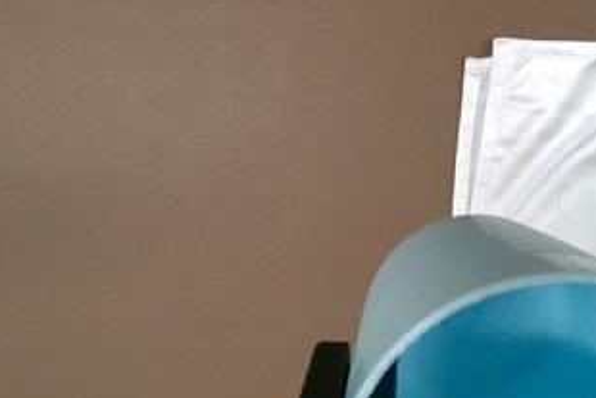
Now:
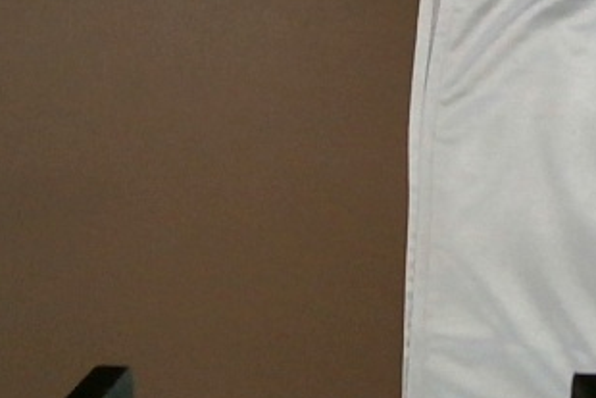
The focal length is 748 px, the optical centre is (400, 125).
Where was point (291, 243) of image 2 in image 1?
out of view
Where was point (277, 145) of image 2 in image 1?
[309, 304]
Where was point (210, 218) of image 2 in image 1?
[236, 386]
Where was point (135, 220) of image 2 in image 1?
[154, 390]
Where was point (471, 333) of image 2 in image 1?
out of view
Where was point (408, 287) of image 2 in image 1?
out of view
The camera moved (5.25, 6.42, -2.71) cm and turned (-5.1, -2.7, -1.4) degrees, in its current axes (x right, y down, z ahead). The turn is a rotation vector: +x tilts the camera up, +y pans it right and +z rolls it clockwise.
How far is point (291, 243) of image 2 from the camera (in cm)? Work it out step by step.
Same point in image 1: out of view, so can't triangulate
Estimated depth ≈ 57.8 cm
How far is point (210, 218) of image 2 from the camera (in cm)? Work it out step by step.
Same point in image 1: (236, 386)
Lens distortion: small
Corrected for the turn = (236, 386) rotated by (5.1, 2.7, 1.4) degrees = (271, 308)
Parallax in y = 308 - 218 = 90 px
Pixels from centre = 308 - 125 = 183 px
Depth = (focal length × move down - pixels from centre × move ahead) / parallax = (748 × 6.42 - 183 × (-2.71)) / 90 = (4802.16 - (-495.93)) / 90 = 5298.09 / 90 = 58.9 cm
